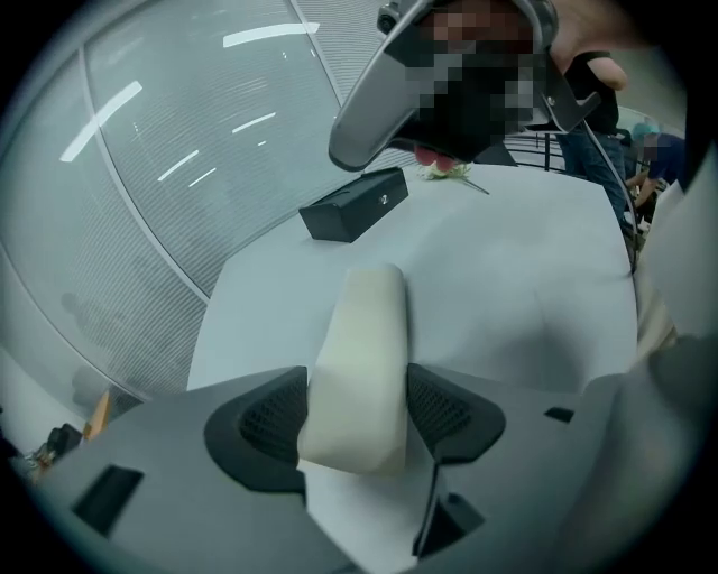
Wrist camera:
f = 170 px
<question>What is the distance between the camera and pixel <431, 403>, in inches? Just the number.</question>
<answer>2.7</answer>
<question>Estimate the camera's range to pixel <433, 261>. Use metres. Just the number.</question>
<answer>0.212</answer>
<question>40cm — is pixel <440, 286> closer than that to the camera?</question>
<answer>yep</answer>
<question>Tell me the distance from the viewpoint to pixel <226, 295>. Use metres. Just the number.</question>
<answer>0.375</answer>
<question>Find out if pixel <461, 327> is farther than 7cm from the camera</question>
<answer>yep</answer>
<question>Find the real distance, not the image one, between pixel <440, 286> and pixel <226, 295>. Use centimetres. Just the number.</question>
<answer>47.8</answer>
